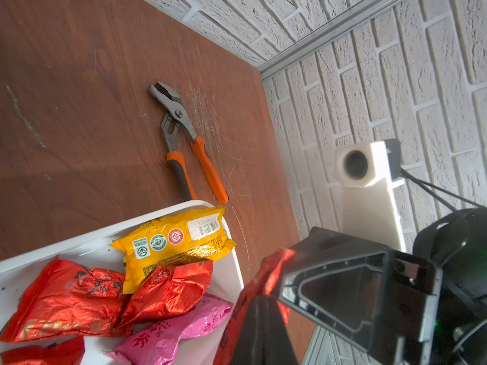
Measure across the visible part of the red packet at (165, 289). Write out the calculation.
Physical span ~ 4.8 cm
Edge pixels: (162, 266), (170, 317)
Apparent span = sqrt((170 - 162)**2 + (317 - 266)**2) = 52 px
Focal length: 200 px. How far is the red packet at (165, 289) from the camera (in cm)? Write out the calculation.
Distance = focal length * physical span / apparent span = 200 * 4.8 / 52 = 18.5 cm
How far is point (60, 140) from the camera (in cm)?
19.9
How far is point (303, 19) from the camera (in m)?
0.49
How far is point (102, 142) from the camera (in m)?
0.23
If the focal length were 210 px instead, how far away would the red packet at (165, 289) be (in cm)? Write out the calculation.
Distance = focal length * physical span / apparent span = 210 * 4.8 / 52 = 19.4 cm
